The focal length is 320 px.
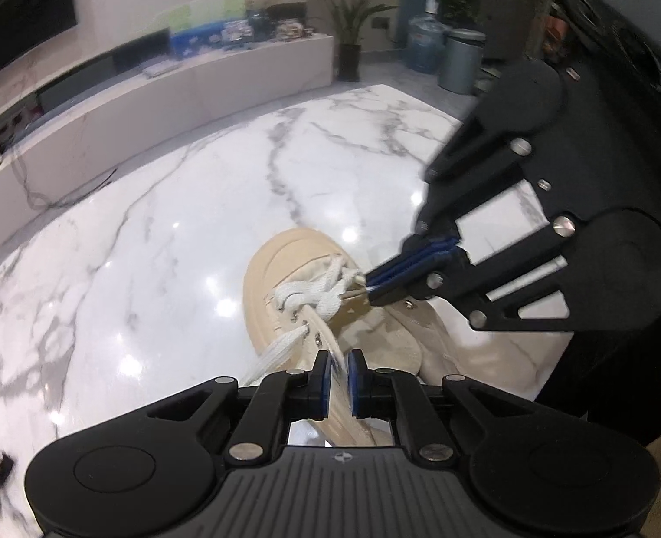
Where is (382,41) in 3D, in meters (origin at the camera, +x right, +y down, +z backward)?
(0.355, -1.640, -1.890)

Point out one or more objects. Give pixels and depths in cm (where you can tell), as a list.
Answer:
- water bottle [424, 44]
- marble table [162, 252]: 33.6 cm
- long white counter [184, 91]: 116.5 cm
- bin [461, 61]: 154.6 cm
- plant [351, 38]: 152.4 cm
- beige shoe [275, 269]: 24.8 cm

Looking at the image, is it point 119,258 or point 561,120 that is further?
point 119,258

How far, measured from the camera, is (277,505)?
4.2 centimetres

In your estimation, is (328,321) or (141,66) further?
(141,66)

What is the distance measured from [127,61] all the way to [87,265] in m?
1.460

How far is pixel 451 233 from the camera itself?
14.3 cm

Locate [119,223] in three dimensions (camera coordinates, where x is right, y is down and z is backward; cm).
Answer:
(-28.3, -6.3, -36.6)

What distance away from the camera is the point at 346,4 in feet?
4.456

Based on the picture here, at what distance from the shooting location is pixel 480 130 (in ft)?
0.432

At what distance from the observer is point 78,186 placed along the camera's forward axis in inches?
42.64

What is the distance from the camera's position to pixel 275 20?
1296 millimetres

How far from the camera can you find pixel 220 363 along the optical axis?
26.2 centimetres

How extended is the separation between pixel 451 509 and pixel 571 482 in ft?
0.080

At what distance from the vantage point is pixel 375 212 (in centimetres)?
37.9

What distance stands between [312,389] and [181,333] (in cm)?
21.3

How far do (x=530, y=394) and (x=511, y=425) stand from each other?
0.812 feet

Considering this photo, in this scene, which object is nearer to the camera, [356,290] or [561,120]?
[561,120]
